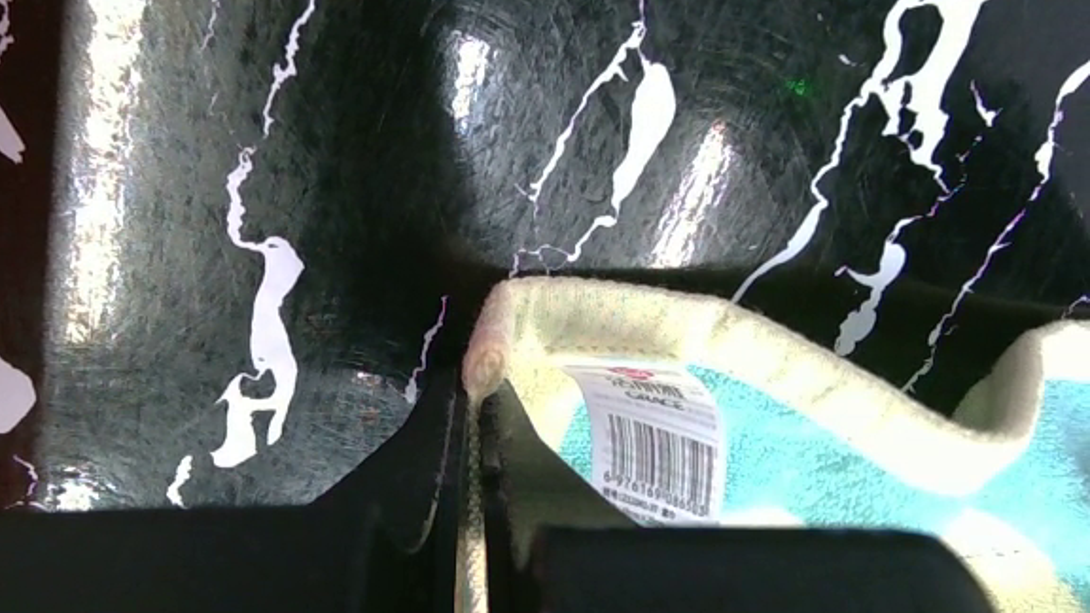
gripper opening for the barcode label at pixel <663, 464> (inches): 0.5
sensor-to-towel distance (inches): 6.8
longest side of the barcode label at pixel <663, 464> (inches): 0.8
